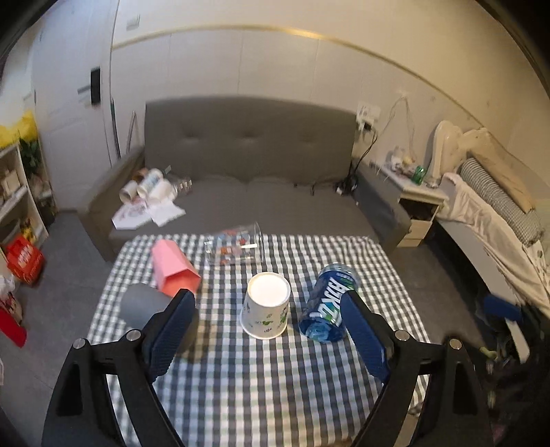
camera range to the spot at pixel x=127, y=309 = 8.7in.
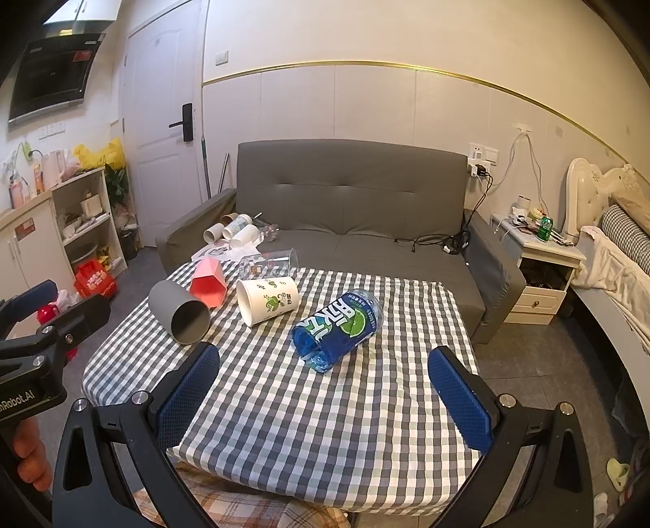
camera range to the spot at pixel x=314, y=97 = 40.9in.
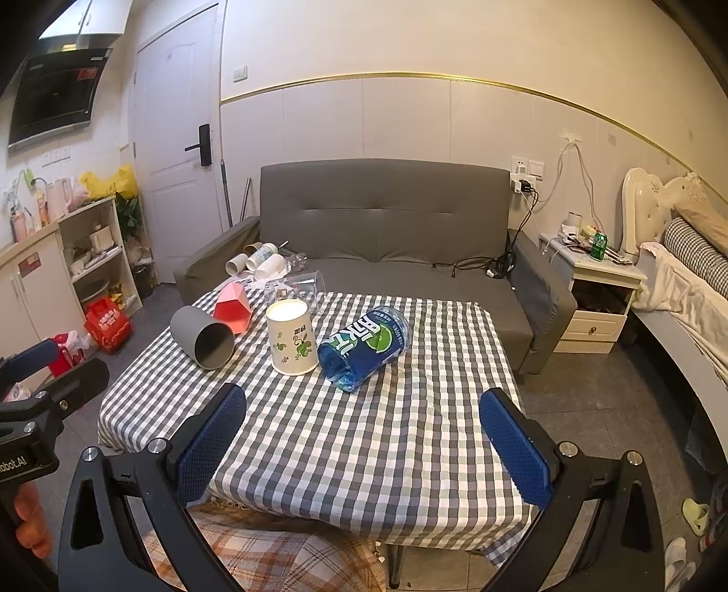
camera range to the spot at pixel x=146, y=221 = 61.8in.
